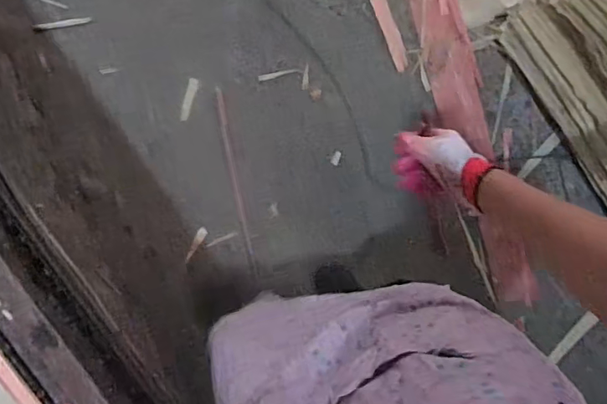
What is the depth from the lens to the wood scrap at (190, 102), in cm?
144.0
